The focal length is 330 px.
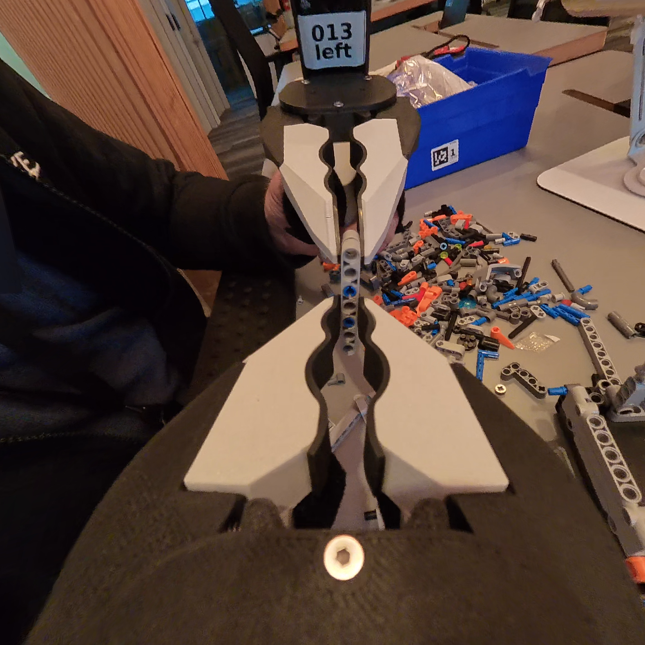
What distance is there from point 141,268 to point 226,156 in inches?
155.25

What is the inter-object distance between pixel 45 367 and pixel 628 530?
34.0cm

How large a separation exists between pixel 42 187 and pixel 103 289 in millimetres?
85

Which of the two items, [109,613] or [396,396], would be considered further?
[396,396]

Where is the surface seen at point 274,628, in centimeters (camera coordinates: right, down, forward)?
(-0.6, 4.0, 4.2)

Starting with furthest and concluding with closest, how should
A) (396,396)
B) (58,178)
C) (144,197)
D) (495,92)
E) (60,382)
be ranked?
(495,92) > (144,197) > (58,178) > (60,382) > (396,396)

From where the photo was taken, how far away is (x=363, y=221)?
143 millimetres

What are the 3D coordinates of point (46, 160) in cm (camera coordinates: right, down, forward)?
(-23.0, -13.5, 30.2)

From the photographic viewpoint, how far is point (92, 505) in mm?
227

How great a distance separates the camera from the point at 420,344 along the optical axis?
0.328 ft

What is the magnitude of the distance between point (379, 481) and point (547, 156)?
543 mm

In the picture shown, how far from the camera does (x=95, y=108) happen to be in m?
0.642

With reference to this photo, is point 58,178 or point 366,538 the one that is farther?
point 58,178

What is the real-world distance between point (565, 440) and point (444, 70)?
534 millimetres

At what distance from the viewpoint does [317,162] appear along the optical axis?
0.542 feet

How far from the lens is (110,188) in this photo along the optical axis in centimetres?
35.1

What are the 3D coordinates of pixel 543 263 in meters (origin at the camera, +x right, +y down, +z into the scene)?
(0.218, -0.057, 0.307)

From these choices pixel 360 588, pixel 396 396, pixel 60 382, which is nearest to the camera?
pixel 360 588

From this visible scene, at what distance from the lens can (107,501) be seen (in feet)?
0.207

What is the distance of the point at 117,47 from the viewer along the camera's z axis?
0.581 meters

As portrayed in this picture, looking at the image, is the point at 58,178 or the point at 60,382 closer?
the point at 60,382

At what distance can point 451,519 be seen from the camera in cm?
5.8

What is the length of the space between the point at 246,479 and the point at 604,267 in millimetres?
357
